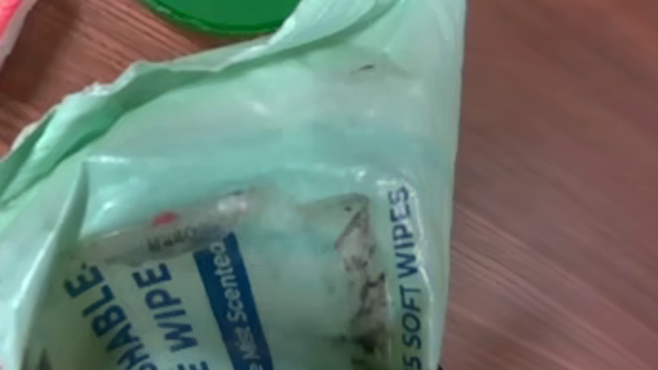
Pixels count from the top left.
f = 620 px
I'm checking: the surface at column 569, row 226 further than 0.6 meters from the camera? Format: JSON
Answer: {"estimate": false}
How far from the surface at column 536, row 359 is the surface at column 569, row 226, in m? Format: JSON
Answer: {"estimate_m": 0.059}
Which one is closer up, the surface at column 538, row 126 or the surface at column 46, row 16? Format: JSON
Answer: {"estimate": "surface at column 46, row 16"}
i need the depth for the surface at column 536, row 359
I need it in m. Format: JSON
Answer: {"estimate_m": 0.276}
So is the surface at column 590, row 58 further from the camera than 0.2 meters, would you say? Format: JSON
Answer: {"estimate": true}
